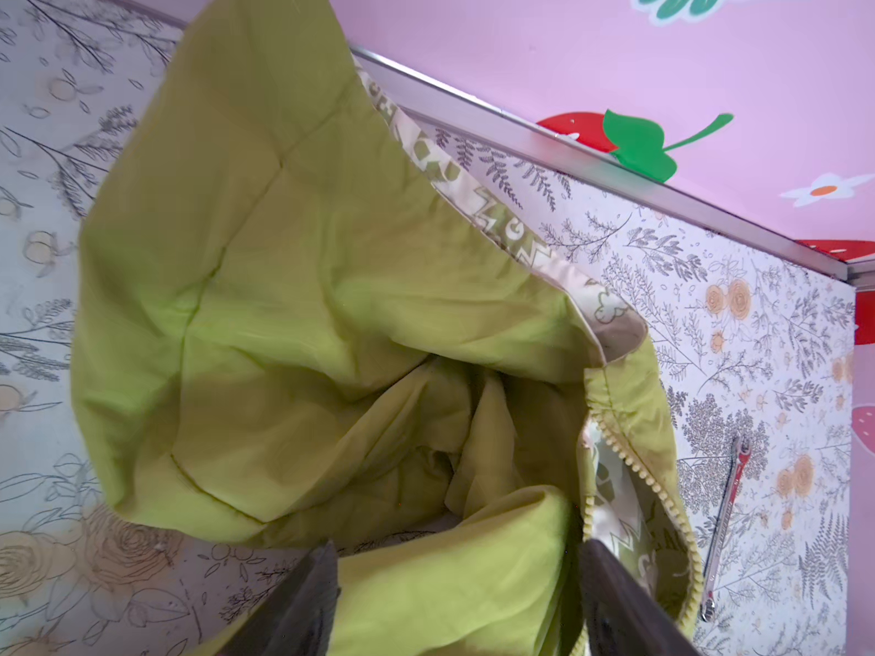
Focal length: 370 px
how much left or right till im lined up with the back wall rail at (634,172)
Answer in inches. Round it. 7 inches right or so.
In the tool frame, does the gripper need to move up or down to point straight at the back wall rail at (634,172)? Move up.
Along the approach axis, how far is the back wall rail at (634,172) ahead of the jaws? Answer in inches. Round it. 12 inches from the fingertips.
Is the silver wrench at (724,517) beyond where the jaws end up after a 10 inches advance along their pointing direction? no
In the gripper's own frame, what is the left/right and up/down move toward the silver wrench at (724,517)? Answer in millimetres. Go 263 millimetres right and 215 millimetres down.
